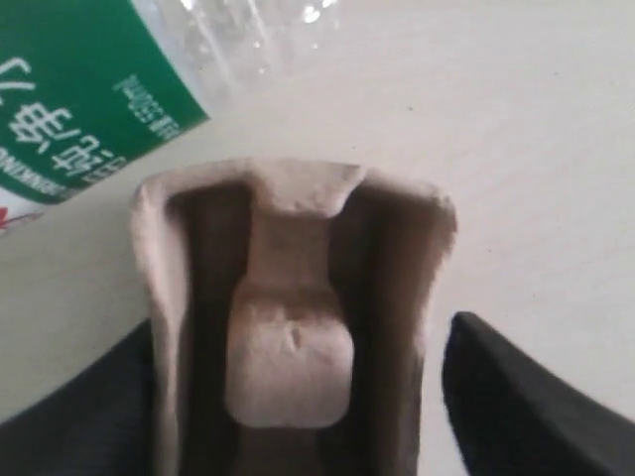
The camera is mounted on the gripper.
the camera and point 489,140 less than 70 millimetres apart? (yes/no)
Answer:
No.
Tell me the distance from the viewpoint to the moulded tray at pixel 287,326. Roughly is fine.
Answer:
101 millimetres.
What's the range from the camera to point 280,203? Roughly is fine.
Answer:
95 millimetres.
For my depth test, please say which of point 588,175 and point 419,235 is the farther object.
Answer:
Point 588,175.
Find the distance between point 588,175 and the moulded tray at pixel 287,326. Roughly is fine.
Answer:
109 millimetres.
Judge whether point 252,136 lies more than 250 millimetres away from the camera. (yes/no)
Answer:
No.
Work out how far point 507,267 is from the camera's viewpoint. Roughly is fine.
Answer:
153 millimetres.
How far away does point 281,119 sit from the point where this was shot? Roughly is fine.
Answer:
141 millimetres.
